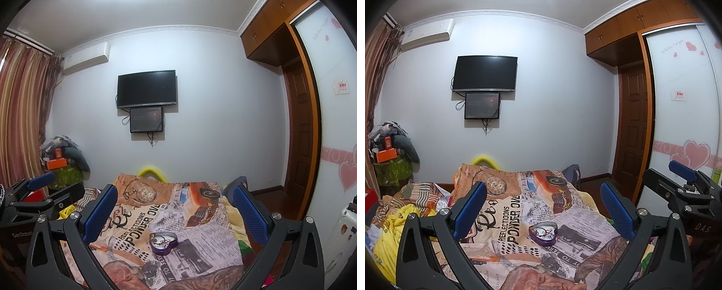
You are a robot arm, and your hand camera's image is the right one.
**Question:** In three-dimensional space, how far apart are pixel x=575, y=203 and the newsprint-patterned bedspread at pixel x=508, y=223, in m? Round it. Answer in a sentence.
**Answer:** The distance is about 0.3 meters.

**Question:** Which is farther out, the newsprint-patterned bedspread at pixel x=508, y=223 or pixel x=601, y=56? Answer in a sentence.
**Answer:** The farther one is pixel x=601, y=56.

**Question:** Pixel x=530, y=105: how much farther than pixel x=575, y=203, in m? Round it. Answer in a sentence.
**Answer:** My estimate is 1.0 meters.

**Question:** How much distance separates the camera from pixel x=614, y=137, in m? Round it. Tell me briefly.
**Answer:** Looks like 2.2 meters.

